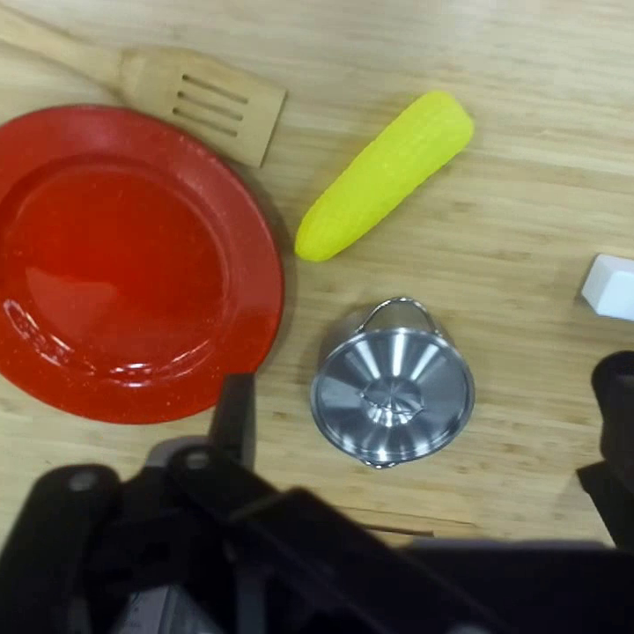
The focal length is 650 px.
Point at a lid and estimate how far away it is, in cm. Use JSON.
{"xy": [393, 396], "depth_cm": 47.6}
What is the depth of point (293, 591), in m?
0.089
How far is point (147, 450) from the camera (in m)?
0.589
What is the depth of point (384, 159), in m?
0.421
